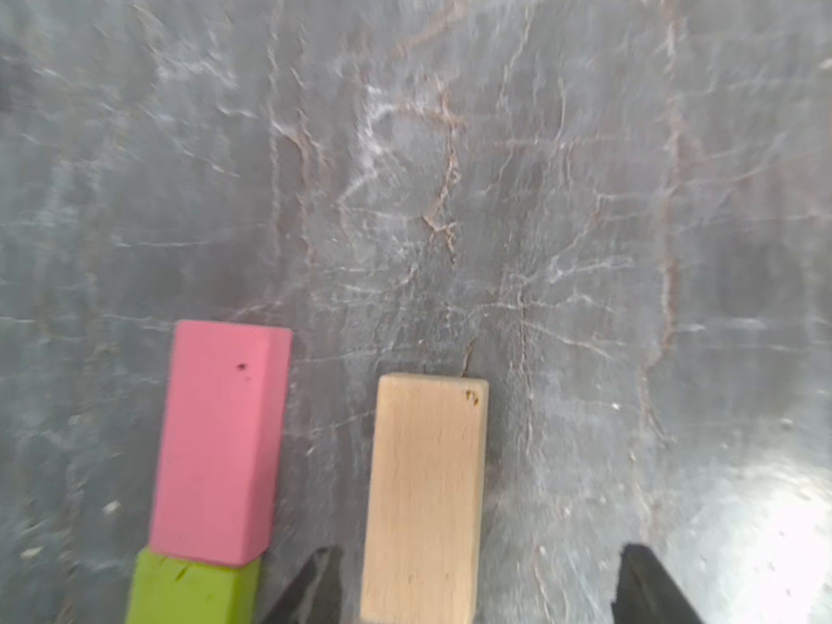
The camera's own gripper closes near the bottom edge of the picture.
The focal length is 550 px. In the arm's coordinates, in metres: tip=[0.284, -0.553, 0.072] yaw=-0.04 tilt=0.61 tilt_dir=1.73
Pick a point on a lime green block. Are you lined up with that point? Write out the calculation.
Lime green block: pixel (190, 606)
Spot straight below the gripper: (504, 493)
Gap right in the picture: about -0.083 m
Gap up in the picture: about -0.025 m
Picture right, in the arm's axes = (cos(yaw), sin(yaw)) = (cos(-0.04), sin(-0.04)) = (0.999, -0.040)
Picture up, in the arm's axes = (-sin(yaw), cos(yaw)) = (0.040, 0.999)
Move = gap right * picture right + gap up * picture up = -0.083 * (0.999, -0.040) + (-0.025) * (0.040, 0.999) = (-0.084, -0.022) m
Goal = tip + move = (0.284, -0.553) + (-0.084, -0.022) = (0.200, -0.575) m
Length of the move = sqrt((-0.084)^2 + (-0.022)^2) = 0.087 m
Lined up (within 0.02 m)? 0.087 >= 0.02, so no
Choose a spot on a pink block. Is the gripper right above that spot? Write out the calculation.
Pink block: pixel (229, 361)
Spot straight below the gripper: (504, 493)
Gap right in the picture: about -0.074 m
Gap up in the picture: about 0.035 m
Picture right, in the arm's axes = (cos(yaw), sin(yaw)) = (cos(-0.04), sin(-0.04)) = (0.999, -0.040)
Picture up, in the arm's axes = (-sin(yaw), cos(yaw)) = (0.040, 0.999)
Move = gap right * picture right + gap up * picture up = -0.074 * (0.999, -0.040) + 0.035 * (0.040, 0.999) = (-0.073, 0.038) m
Goal = tip + move = (0.284, -0.553) + (-0.073, 0.038) = (0.211, -0.515) m
Length of the move = sqrt((-0.073)^2 + 0.038^2) = 0.082 m
Lined up (within 0.02 m)? 0.082 >= 0.02, so no
